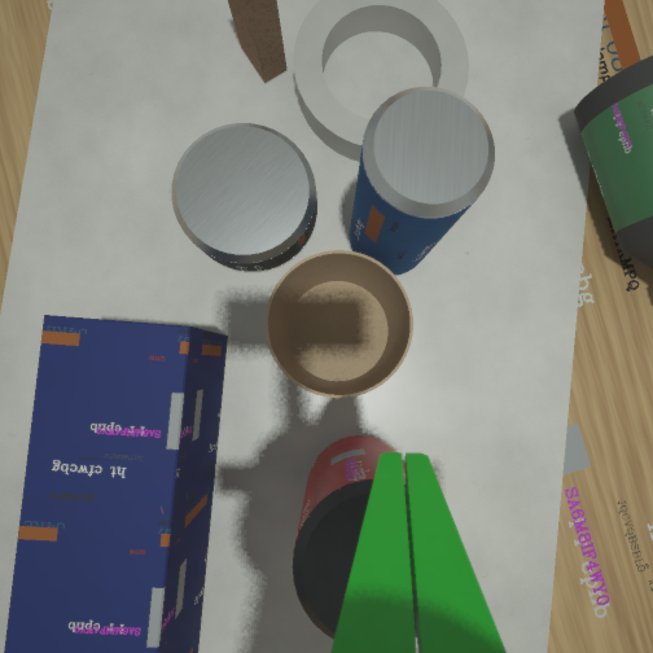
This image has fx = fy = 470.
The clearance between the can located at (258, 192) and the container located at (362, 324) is 1.7 cm.
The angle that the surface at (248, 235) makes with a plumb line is 90 deg.
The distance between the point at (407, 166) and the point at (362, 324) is 14.1 cm.
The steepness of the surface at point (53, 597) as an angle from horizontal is 0 deg.
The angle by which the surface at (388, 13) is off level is 90 deg.
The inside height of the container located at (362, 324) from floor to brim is 5.8 cm.
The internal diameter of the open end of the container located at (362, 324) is 7.5 cm.
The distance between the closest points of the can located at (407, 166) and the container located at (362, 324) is 0.5 cm.
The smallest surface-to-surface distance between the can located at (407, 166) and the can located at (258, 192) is 2.3 cm.
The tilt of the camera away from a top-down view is 4 deg.
